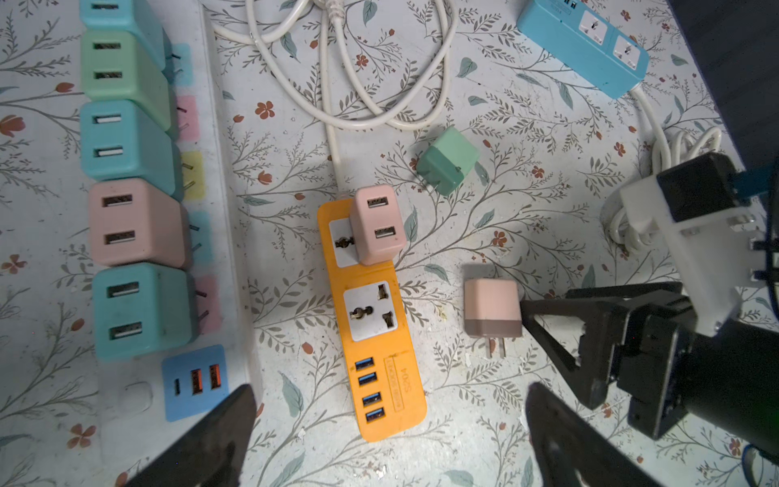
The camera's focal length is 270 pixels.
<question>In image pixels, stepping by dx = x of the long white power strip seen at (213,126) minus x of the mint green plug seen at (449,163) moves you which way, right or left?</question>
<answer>left</answer>
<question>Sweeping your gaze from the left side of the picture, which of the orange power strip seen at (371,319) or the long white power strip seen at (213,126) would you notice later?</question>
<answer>the orange power strip</answer>
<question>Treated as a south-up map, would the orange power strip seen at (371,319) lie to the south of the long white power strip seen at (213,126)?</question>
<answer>no</answer>
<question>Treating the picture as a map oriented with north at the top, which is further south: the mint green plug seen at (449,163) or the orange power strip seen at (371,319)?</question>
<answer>the orange power strip</answer>
